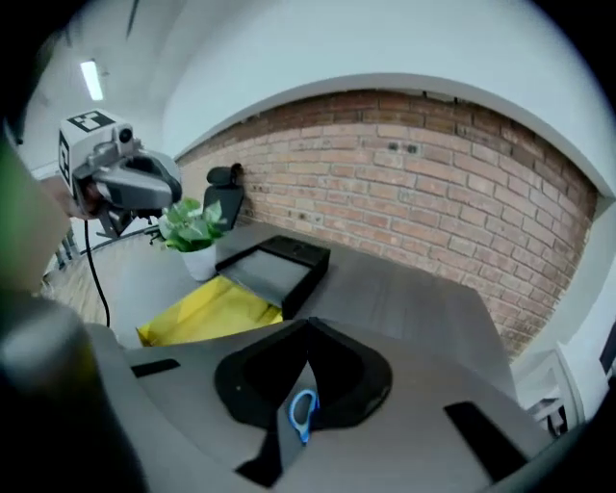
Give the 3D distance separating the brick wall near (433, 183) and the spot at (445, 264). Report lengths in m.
Close to 0.309 meters.

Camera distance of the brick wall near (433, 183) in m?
It's roughly 0.395 meters from the lens.

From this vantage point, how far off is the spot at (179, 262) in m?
It's about 0.404 meters away.

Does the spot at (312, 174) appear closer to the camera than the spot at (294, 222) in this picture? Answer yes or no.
yes

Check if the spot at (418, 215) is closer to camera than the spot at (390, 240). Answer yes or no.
yes

